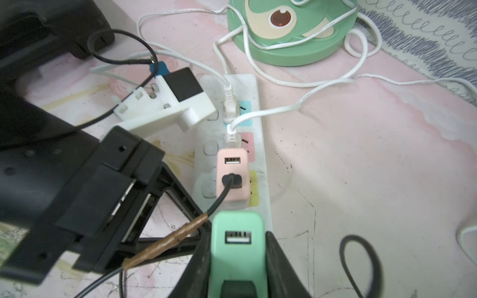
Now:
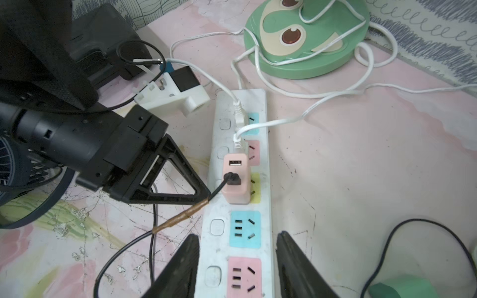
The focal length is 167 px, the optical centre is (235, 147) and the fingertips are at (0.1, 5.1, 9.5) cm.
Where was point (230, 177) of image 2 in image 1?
[232, 180]
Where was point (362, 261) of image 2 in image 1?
[365, 258]
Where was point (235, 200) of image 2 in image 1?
[234, 206]
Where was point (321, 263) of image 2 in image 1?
[324, 265]
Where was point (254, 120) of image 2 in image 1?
[246, 109]
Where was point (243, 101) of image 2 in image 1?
[234, 87]
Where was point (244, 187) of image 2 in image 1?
[246, 190]
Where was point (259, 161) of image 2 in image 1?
[254, 157]
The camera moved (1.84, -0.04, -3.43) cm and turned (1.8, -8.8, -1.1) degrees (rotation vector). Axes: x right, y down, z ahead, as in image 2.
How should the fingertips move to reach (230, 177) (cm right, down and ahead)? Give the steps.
Same point in image 1: (232, 180)
Lens distortion: small
Without the rotation = (232, 180) rotated by (-1.8, 8.8, 1.1) degrees = (257, 186)
Disparity in x = 257 - 230 = 27 px
Pixels from centre = 257 - 235 = 22 px
Depth = (focal length · move right - pixels from centre · move ahead) / disparity = (167 · 1.84 - 22 · (-3.43)) / 27 = (307.28 - (-75.46)) / 27 = 382.74 / 27 = 14.2 cm
Right of the camera ≈ -0.5 cm
Down from the camera ≈ 2.4 cm
Offset = (right, down, depth) - fingertips = (-0.5, 2.4, 14.2) - (0.1, 5.1, 9.5) = (-0.6, -2.7, 4.7) cm
Between the fingers? no
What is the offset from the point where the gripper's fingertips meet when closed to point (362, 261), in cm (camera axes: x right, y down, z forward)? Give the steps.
Same point in image 1: (365, 258)
Lens distortion: small
Without the rotation = (365, 258) rotated by (-1.8, 8.8, 1.1) degrees = (414, 287)
Disparity in x = 414 - 362 = 52 px
Pixels from centre = 414 - 235 = 179 px
Depth = (focal length · move right - pixels from centre · move ahead) / disparity = (167 · 1.84 - 179 · (-3.43)) / 52 = (307.28 - (-613.97)) / 52 = 921.25 / 52 = 17.7 cm
Right of the camera ≈ 13.5 cm
Down from the camera ≈ 11.4 cm
Offset = (right, down, depth) - fingertips = (13.5, 11.4, 17.7) - (0.1, 5.1, 9.5) = (13.4, 6.3, 8.2) cm
Between the fingers? no
